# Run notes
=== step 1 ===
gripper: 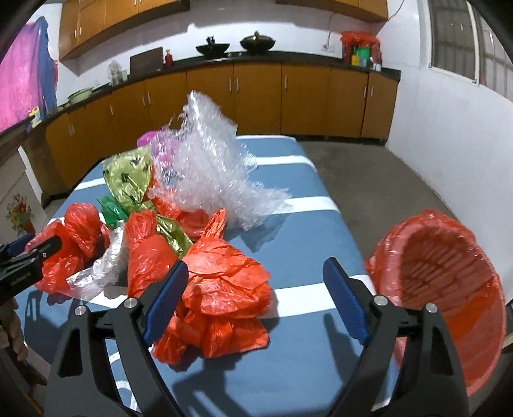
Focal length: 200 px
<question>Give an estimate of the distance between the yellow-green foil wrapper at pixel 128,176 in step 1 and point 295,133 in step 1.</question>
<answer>Roughly 1607mm.</answer>
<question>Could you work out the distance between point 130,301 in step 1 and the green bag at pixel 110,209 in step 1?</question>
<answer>Roughly 165mm.</answer>
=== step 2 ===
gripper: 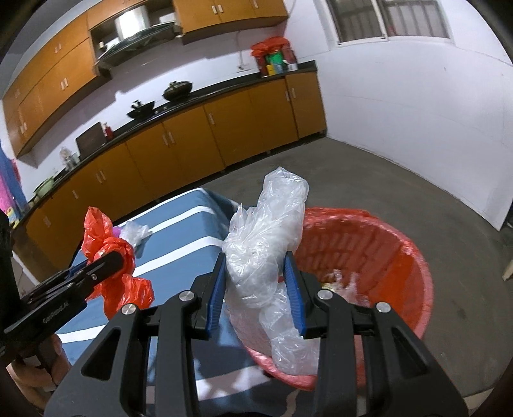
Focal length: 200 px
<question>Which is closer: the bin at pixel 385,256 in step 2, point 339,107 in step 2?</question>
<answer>The bin at pixel 385,256 in step 2.</answer>
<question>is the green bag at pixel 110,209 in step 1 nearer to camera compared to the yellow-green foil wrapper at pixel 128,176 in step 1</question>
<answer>Yep.</answer>
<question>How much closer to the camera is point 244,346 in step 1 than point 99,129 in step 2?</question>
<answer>1415mm.</answer>
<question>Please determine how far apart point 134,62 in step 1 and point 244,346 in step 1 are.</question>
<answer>Roughly 2436mm.</answer>
